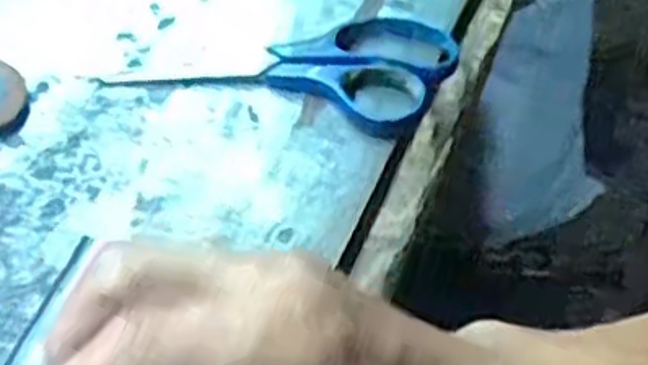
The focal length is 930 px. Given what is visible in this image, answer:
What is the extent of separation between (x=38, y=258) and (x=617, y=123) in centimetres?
139.4

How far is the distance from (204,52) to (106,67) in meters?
0.051

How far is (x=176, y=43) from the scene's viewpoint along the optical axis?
493mm

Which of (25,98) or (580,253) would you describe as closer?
(25,98)

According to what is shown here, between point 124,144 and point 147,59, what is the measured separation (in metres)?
0.060

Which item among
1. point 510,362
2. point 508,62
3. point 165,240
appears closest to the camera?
point 510,362

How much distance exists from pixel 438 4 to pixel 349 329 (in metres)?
0.298

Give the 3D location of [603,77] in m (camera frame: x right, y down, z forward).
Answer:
(0.513, -0.193, 1.709)

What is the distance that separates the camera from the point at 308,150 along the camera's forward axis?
17.45 inches

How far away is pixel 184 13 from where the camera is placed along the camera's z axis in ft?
1.659

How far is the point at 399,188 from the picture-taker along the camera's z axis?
0.434 m

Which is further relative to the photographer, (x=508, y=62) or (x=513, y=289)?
(x=513, y=289)

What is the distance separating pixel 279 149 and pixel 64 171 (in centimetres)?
10.3

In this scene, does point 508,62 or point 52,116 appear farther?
point 508,62

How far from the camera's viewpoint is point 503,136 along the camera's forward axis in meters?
1.297

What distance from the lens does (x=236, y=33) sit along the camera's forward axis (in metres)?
0.492

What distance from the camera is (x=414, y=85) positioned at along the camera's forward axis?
17.72 inches

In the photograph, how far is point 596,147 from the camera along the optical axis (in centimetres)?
159.1

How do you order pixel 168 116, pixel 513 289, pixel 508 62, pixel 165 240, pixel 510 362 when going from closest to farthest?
pixel 510 362 < pixel 165 240 < pixel 168 116 < pixel 508 62 < pixel 513 289

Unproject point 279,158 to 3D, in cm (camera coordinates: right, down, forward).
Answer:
(-2.1, -1.1, 44.1)

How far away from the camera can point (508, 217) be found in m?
1.408

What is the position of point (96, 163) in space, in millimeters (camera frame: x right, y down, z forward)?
(-108, -9, 441)

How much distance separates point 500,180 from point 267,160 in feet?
3.156
